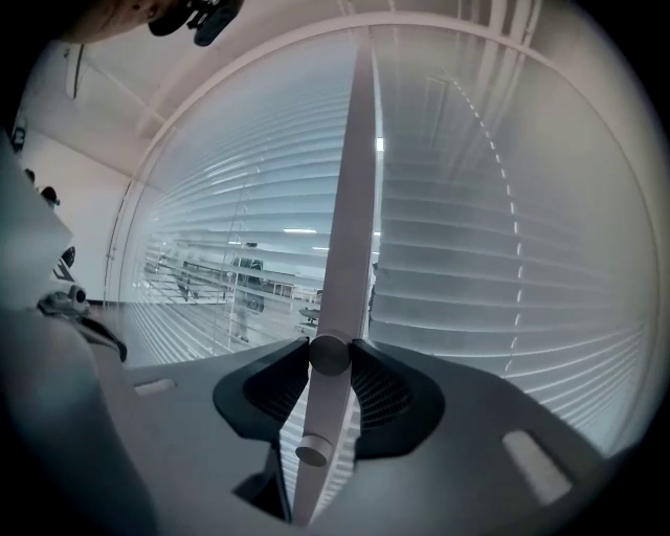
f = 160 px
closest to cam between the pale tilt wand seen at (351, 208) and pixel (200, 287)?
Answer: The pale tilt wand seen at (351, 208)
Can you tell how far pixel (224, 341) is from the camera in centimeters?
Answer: About 18.8 centimeters
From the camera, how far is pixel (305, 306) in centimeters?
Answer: About 15.9 centimeters
